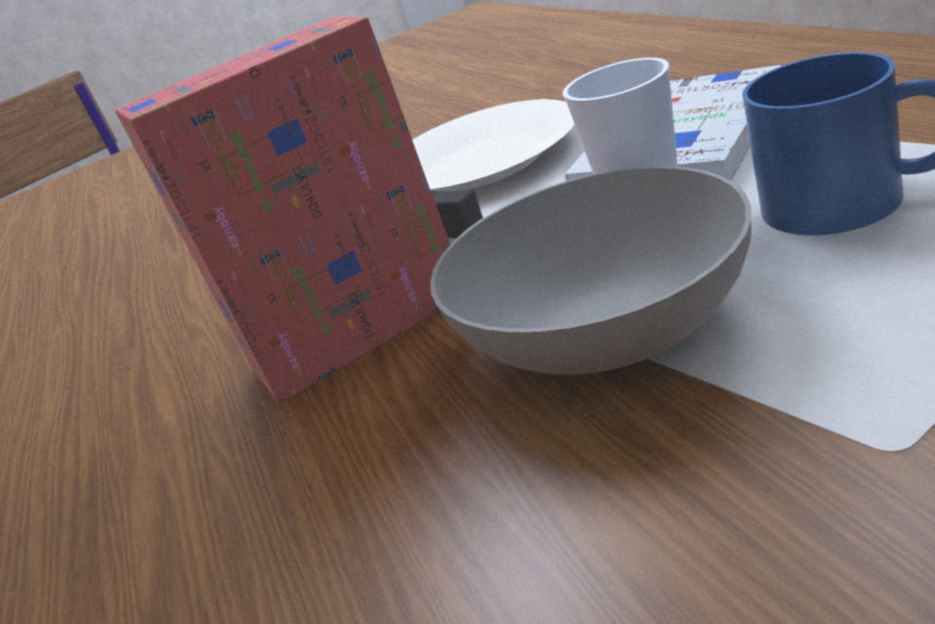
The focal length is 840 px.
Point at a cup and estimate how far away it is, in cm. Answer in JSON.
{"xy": [625, 115], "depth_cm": 55.5}
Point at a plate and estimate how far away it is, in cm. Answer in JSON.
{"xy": [490, 143], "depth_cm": 87.7}
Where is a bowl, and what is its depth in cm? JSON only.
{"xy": [596, 268], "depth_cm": 56.6}
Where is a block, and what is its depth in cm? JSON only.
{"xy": [458, 211], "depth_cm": 68.6}
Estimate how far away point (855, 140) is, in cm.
49.8
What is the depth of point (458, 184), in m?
0.76
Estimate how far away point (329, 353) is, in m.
0.57
